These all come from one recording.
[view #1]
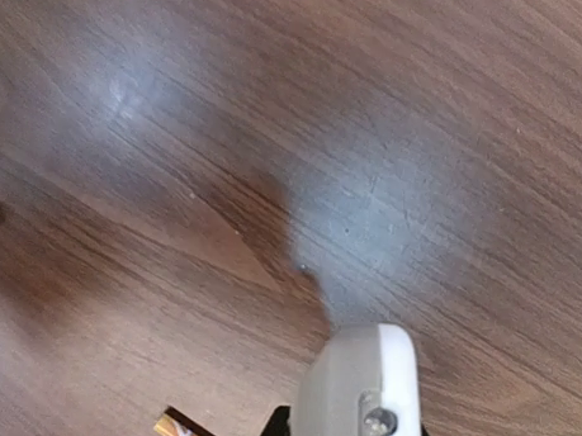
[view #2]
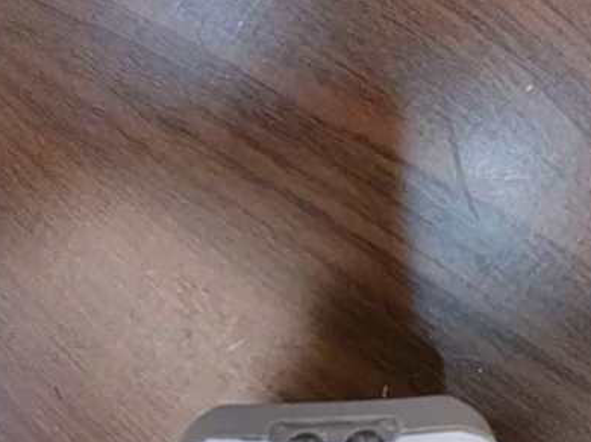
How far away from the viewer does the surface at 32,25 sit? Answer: About 117 mm.
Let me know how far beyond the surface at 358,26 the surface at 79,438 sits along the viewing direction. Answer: About 23 mm.
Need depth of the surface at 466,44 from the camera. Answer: About 97 mm.
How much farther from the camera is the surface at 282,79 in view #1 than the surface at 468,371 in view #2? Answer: 92 mm.
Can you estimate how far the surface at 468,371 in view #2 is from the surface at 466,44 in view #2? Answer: About 69 mm.
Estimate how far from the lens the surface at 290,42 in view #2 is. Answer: About 105 mm.
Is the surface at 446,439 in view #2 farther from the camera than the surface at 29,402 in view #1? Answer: No.
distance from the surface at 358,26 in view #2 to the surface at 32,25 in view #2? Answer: About 84 mm.
